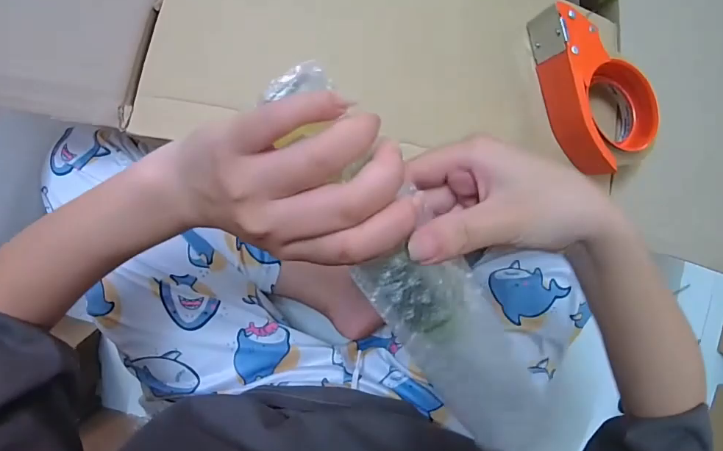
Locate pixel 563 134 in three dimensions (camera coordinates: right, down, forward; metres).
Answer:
(0.189, -0.084, 0.386)

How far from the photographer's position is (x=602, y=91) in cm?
39.7

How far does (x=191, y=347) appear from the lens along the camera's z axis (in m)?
0.412

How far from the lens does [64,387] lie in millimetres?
236

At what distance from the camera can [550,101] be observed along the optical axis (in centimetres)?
38.2

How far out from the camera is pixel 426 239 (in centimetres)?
19.7

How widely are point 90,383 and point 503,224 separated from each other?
23.12 inches

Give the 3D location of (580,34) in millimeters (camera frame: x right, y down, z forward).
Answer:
(190, -159, 326)

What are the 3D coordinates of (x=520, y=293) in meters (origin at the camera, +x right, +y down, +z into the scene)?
(0.175, 0.071, 0.471)

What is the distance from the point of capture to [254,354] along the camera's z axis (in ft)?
1.438

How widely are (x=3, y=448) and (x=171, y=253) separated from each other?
10.18 inches

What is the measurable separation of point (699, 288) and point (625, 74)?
1.717 ft

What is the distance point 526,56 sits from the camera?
0.382 meters

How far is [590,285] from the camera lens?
0.824 feet

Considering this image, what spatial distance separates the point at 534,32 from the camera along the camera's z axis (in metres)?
0.370
